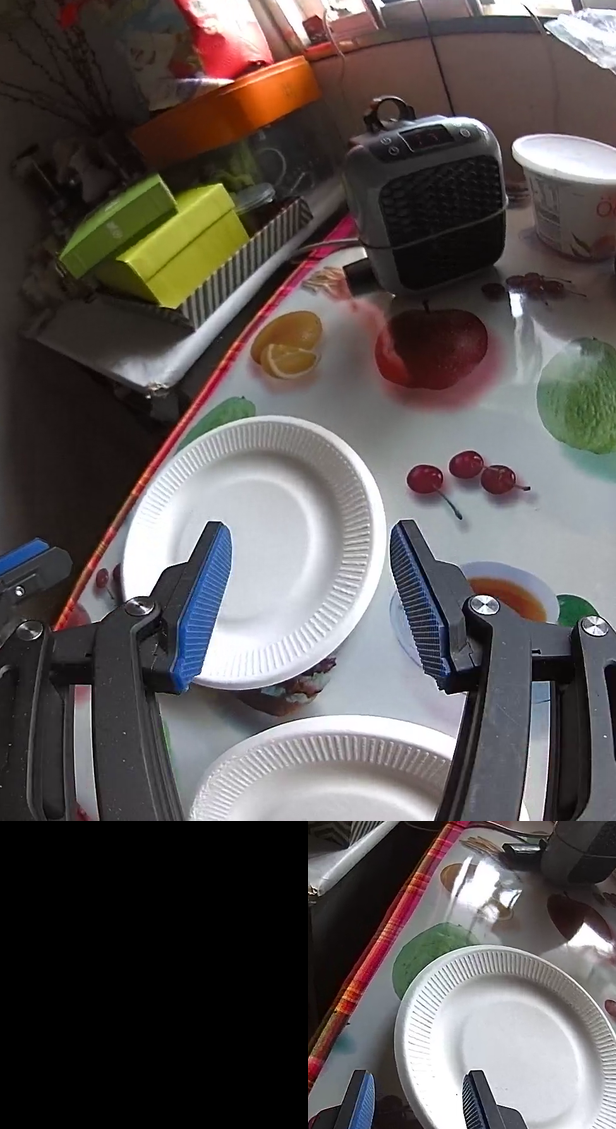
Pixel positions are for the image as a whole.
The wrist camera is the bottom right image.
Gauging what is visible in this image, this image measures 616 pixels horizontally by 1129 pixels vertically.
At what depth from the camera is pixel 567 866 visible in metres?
0.339

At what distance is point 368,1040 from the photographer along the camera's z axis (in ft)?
0.667

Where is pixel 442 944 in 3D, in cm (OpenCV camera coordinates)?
(-1.5, -2.4, 26.5)

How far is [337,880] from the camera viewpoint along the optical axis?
0.993ft

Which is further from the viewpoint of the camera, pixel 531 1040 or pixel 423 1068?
pixel 531 1040

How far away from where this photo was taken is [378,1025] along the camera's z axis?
21.1cm

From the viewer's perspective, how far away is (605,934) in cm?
35.2

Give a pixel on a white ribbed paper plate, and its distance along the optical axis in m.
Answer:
(512, 1054), 0.222 m

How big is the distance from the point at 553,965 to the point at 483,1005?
9.3cm

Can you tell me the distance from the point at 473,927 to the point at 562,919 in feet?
0.359

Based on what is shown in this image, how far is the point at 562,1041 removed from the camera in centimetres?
24.4

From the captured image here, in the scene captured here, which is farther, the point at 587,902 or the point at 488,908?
the point at 587,902

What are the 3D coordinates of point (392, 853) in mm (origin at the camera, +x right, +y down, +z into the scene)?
(-97, -177, 464)

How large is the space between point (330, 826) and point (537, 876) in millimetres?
231

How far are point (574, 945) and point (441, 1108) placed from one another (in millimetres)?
216

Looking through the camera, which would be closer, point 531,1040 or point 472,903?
point 531,1040

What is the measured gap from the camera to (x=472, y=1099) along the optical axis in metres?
0.104

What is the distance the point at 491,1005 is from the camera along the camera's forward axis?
0.241 metres
